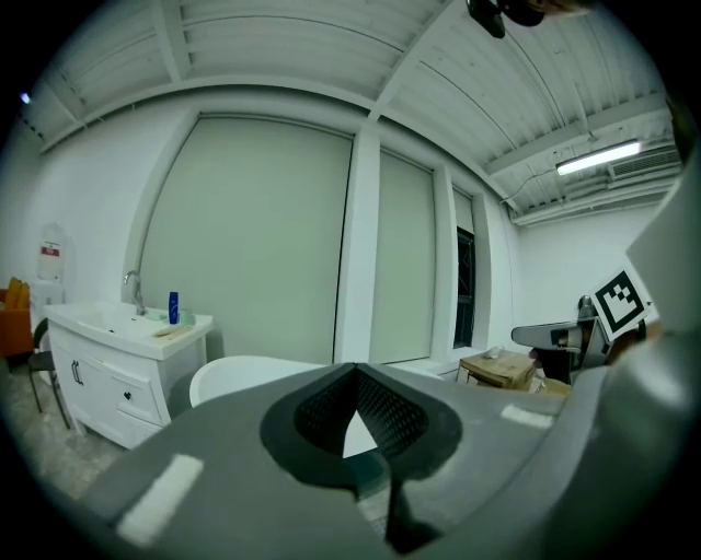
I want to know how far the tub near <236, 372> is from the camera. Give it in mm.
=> 650 millimeters
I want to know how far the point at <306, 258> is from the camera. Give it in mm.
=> 1111 millimeters
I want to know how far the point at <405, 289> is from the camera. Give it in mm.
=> 1368 millimeters
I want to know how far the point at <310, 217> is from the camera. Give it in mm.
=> 1128 millimeters
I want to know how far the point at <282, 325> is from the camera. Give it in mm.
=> 1038 millimeters
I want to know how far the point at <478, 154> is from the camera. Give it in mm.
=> 1489 millimeters
